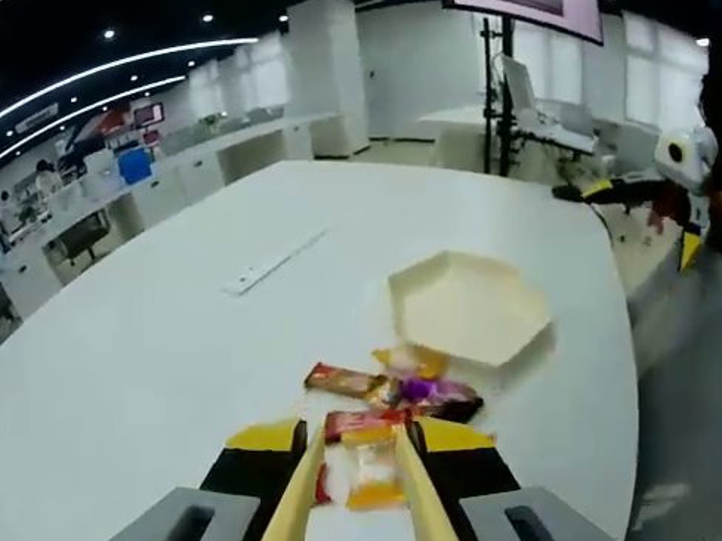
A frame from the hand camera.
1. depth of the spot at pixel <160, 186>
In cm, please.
I'd say 190 cm.
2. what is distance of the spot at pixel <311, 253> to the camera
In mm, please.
564 mm from the camera.
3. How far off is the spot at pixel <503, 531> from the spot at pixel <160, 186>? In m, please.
roughly 2.48 m
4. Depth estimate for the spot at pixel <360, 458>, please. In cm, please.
Roughly 23 cm.
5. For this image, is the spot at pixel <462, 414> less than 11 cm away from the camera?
No.
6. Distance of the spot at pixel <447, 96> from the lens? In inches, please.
162 in or so.
